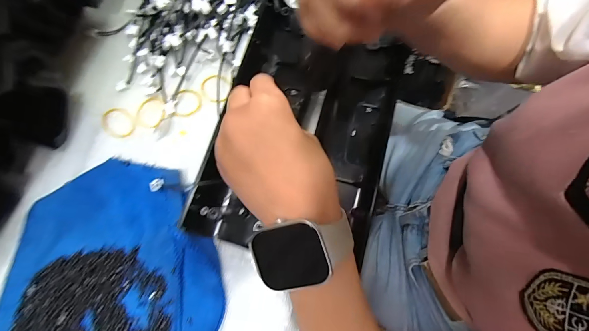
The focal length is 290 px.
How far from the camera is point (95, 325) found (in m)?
0.226

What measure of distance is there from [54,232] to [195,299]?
130 millimetres

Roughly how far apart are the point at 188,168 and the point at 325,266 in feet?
0.535

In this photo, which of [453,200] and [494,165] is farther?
[453,200]

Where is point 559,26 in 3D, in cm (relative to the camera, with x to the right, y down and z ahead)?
(21.4, -11.2, 23.3)

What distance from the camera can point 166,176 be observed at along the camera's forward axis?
0.852ft

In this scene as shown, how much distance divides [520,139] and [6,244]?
0.431m

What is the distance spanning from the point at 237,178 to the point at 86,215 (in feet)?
0.500

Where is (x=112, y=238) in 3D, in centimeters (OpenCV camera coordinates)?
(-15.2, 6.1, 24.3)

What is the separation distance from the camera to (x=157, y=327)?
0.748 feet

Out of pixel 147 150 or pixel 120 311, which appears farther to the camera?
pixel 147 150

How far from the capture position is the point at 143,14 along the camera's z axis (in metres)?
0.283

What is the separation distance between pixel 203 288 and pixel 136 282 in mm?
55

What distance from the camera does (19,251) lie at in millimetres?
240

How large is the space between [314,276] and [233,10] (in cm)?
26.4

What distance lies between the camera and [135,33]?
0.292m

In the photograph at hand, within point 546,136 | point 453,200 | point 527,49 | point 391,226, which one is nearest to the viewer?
point 546,136

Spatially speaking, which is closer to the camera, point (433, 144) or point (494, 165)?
point (494, 165)

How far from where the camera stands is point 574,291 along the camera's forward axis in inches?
6.64

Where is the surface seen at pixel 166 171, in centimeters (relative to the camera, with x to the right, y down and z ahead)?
(-11.6, 0.5, 26.3)

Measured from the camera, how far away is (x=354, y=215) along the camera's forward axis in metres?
0.251

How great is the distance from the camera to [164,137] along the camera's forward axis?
27.5 cm

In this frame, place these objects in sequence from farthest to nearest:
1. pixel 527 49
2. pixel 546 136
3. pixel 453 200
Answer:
pixel 453 200 → pixel 527 49 → pixel 546 136
